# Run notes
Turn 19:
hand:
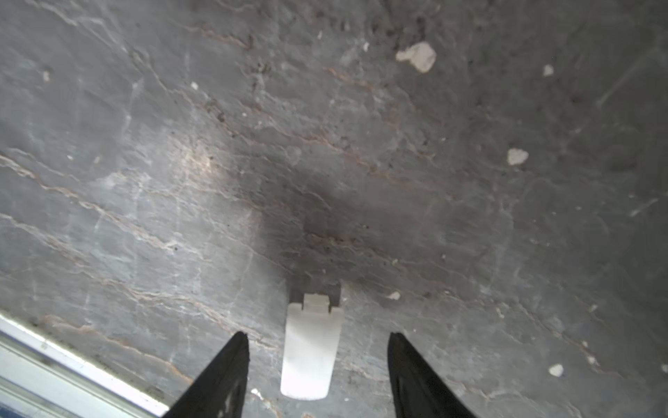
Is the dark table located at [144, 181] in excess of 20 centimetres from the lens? No
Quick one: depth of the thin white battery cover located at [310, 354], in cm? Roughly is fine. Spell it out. Eleven centimetres
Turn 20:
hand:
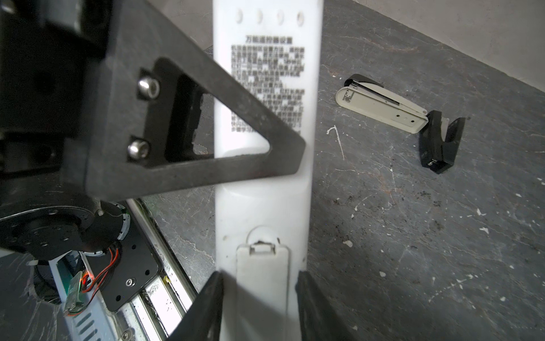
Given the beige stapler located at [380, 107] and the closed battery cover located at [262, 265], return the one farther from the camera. The beige stapler
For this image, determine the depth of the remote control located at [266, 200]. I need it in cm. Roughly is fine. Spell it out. Eight centimetres
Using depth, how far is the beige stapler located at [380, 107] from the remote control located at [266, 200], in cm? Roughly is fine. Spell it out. Thirty-six centimetres
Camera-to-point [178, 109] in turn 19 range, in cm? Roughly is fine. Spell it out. Nine centimetres
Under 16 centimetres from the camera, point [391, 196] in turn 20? No
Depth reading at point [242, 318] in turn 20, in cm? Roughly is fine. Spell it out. Eight centimetres
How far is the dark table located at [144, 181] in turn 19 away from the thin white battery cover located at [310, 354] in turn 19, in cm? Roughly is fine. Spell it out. Ten centimetres
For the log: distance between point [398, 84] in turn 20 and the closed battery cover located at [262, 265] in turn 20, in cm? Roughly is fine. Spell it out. Forty-eight centimetres
